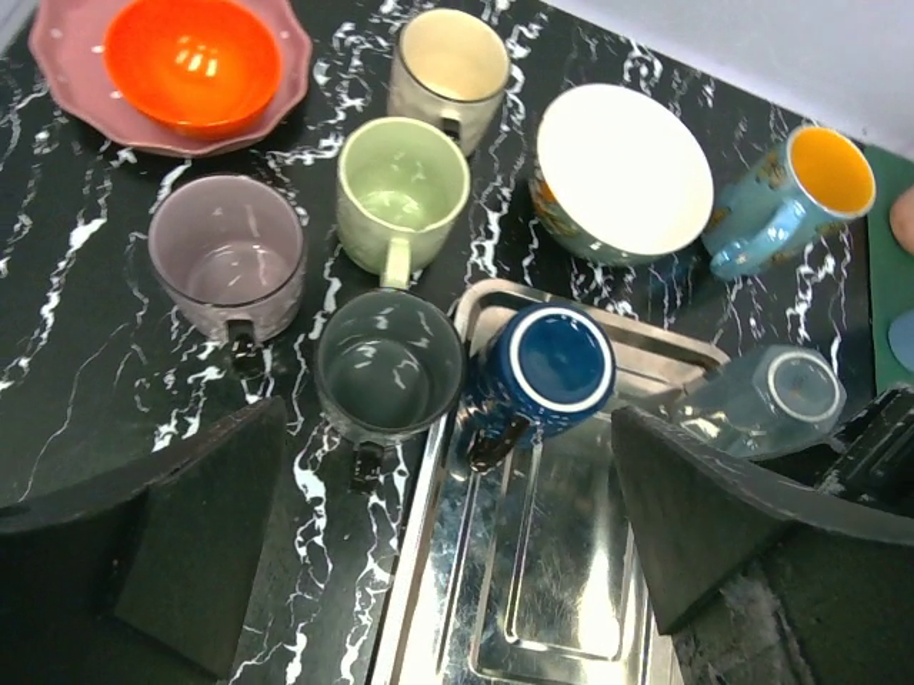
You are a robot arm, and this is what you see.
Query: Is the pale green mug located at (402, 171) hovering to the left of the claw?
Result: yes
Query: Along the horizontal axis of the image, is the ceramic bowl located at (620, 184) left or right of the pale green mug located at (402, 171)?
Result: right
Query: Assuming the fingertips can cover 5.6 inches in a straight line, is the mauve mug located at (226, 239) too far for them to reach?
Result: yes
